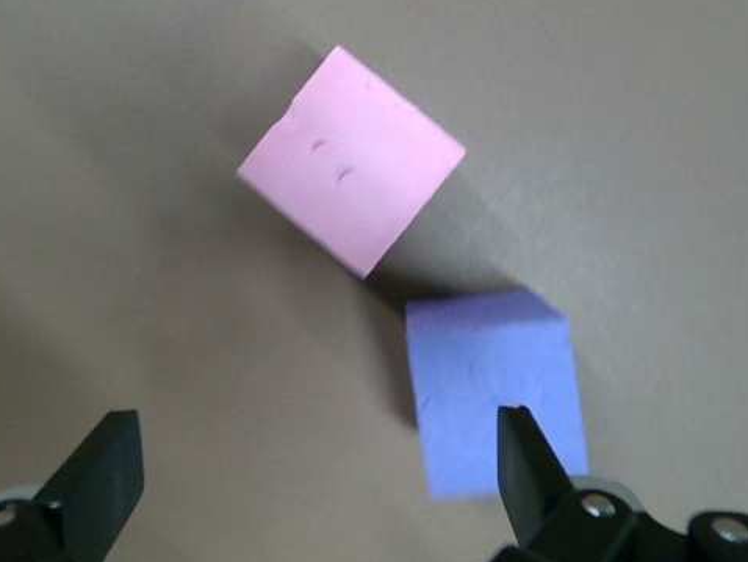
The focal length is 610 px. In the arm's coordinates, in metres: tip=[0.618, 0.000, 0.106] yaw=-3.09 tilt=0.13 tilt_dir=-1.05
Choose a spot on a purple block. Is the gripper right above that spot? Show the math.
Purple block: at (493, 392)
Going straight down, the gripper lands at: (349, 326)
Offset right in the picture ≈ 0.057 m
Offset up in the picture ≈ -0.011 m
Picture right, in the arm's axes = (cos(yaw), sin(yaw)) = (cos(-3.09), sin(-3.09)) = (-0.999, -0.052)
Picture up, in the arm's axes = (-sin(yaw), cos(yaw)) = (0.052, -0.999)
Move = offset right × picture right + offset up × picture up = 0.057 × (-0.999, -0.052) + (-0.011) × (0.052, -0.999) = (-0.058, 0.008) m
Goal = tip + move = (0.618, 0.000) + (-0.058, 0.008) = (0.560, 0.008) m
Length of the move = √((-0.058)² + 0.008²) = 0.059 m
Lined up (within 0.02 m)? 0.059 ≥ 0.02, so no
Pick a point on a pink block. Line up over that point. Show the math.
Pink block: at (349, 160)
Going straight down, the gripper lands at: (349, 326)
Offset right in the picture ≈ 0.006 m
Offset up in the picture ≈ 0.072 m
Picture right, in the arm's axes = (cos(yaw), sin(yaw)) = (cos(-3.09), sin(-3.09)) = (-0.999, -0.052)
Picture up, in the arm's axes = (-sin(yaw), cos(yaw)) = (0.052, -0.999)
Move = offset right × picture right + offset up × picture up = 0.006 × (-0.999, -0.052) + 0.072 × (0.052, -0.999) = (-0.002, -0.072) m
Goal = tip + move = (0.618, 0.000) + (-0.002, -0.072) = (0.616, -0.072) m
Length of the move = √((-0.002)² + (-0.072)²) = 0.072 m
Lined up before the move (within 0.02 m)? 0.072 ≥ 0.02, so no
